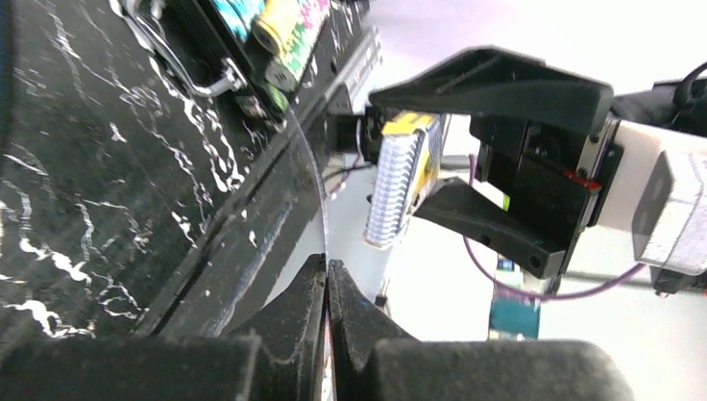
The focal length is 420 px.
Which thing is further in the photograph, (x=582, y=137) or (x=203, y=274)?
(x=203, y=274)

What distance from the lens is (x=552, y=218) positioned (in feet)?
0.806

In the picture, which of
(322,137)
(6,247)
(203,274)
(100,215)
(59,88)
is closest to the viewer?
(6,247)

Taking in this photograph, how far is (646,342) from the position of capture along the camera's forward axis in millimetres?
2414

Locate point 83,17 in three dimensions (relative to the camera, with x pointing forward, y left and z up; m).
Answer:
(0.277, 0.186, 0.126)

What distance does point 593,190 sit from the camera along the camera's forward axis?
223 mm

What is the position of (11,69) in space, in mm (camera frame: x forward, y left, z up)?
(235, 203, 78)

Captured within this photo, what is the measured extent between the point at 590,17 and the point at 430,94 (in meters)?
0.601

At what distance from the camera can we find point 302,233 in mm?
598

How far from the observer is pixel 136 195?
32.8 cm

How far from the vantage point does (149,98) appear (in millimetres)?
334

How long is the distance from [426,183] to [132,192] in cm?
23.1

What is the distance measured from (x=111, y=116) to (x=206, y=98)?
0.355 ft

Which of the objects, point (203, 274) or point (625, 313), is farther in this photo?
point (625, 313)

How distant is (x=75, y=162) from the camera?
27.8 centimetres

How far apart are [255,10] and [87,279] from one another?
0.904 feet

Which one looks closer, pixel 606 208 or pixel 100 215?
pixel 606 208

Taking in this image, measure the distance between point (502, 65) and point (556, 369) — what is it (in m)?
0.245

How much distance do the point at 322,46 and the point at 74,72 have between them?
39.8 centimetres

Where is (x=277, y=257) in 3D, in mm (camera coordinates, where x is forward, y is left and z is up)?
(535, 100, -74)

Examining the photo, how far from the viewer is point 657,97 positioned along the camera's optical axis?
28.1 cm

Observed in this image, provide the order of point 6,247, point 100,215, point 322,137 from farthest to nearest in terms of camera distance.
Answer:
point 322,137
point 100,215
point 6,247

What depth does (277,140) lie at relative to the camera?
0.522 m
